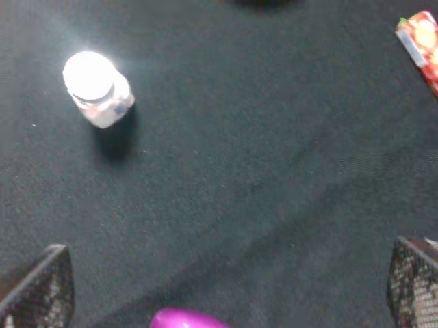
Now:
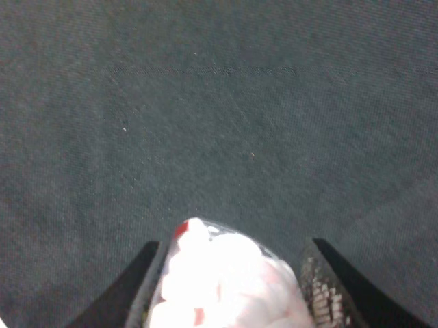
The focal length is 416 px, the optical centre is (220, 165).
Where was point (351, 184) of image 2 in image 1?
[222, 177]
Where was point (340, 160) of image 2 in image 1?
[214, 157]
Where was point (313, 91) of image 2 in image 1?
[193, 102]
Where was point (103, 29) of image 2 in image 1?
[23, 43]
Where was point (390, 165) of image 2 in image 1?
[252, 163]
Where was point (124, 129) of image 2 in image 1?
[32, 123]
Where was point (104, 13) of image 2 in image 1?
[25, 30]
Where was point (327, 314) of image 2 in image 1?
on the gripper
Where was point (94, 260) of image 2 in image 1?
out of view
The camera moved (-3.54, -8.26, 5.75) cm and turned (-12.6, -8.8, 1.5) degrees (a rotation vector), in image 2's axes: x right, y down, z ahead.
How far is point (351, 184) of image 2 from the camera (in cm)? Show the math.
Match in image 1: (222, 177)
Lens distortion: small
With the camera's turn undone = (222, 177) rotated by (12.6, 8.8, -1.5) degrees = (286, 83)
Parallax in y = 83 - 184 = -101 px
Pixels from centre = 83 - 165 = -82 px
Depth = (focal length · move down - pixels from centre · move ahead) / parallax = (416 · (-8.26) - (-82) · 5.75) / (-101) = (-3436.16 - (-471.5)) / (-101) = -2964.66 / (-101) = 29.4 cm
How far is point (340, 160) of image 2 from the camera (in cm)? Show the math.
Match in image 1: (214, 157)
Lens distortion: small
With the camera's turn undone = (214, 157) rotated by (12.6, 8.8, -1.5) degrees = (278, 62)
Parallax in y = 62 - 160 = -98 px
Pixels from centre = 62 - 165 = -103 px
Depth = (focal length · move down - pixels from centre · move ahead) / parallax = (416 · (-8.26) - (-103) · 5.75) / (-98) = (-3436.16 - (-592.25)) / (-98) = -2843.91 / (-98) = 29.0 cm
